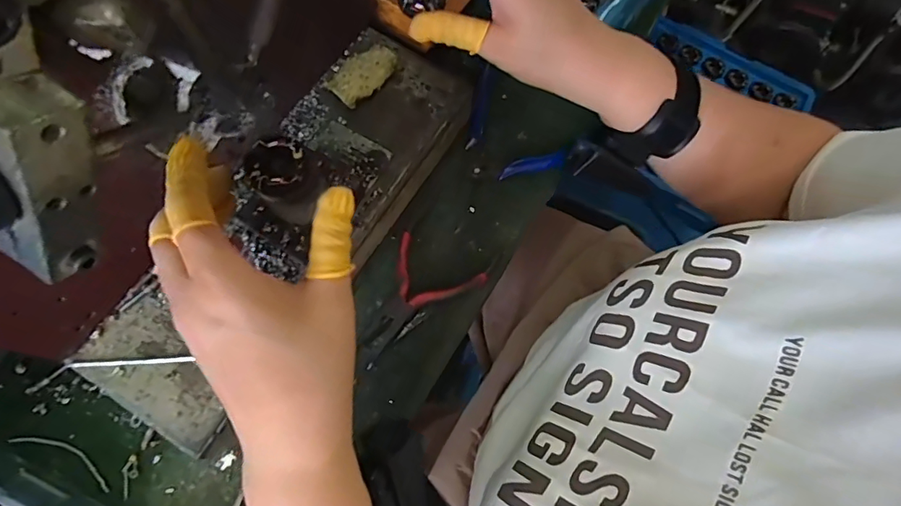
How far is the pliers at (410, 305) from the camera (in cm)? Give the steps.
Edges: (360, 362), (487, 269)
Actual size parallel to the image plane ≈ 11.1 cm
Size in pixels = √((487 - 360)² + (362 - 269)²) = 157 px
Focal length ≈ 500 px
Depth = focal length · actual size / size in pixels = 500 · 11.1 / 157 = 35.4 cm
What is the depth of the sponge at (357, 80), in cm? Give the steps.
Edges: (387, 47), (340, 99)
Actual size parallel to the image plane ≈ 5.0 cm
Size in pixels = √((387 - 340)² + (99 - 47)²) = 70 px
Depth = focal length · actual size / size in pixels = 500 · 5.0 / 70 = 35.7 cm
